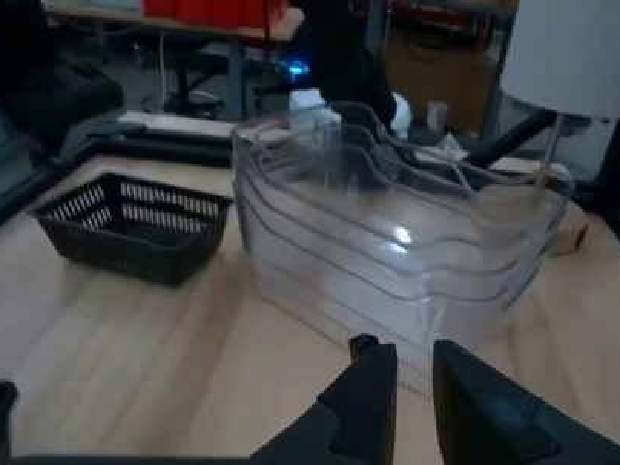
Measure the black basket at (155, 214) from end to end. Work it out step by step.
Physical span ≈ 16.9 cm
Endpoints: (38, 207), (218, 246)
Apparent span = √((218 − 38)² + (246 − 207)²) = 184 px
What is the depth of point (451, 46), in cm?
222.7
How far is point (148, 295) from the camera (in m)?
0.45
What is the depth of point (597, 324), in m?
0.50
